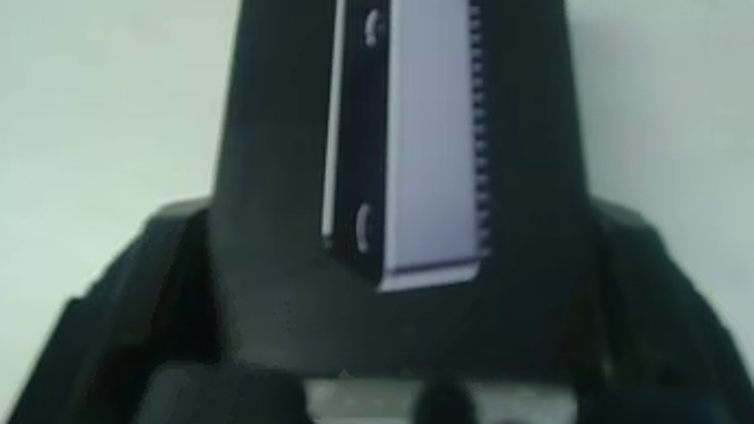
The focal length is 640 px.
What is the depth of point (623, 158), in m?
0.175
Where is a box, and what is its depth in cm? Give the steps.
Location: (403, 210)
Edge pixels: (230, 92), (573, 97)
Span in the image = √((573 − 230)² + (97 − 92)²) = 343 px
Real span ≈ 5.4 cm
Depth = focal length × real span ÷ span in the image = 640 × 5.4 ÷ 343 = 10.1 cm
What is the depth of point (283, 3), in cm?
10.8
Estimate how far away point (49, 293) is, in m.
0.170
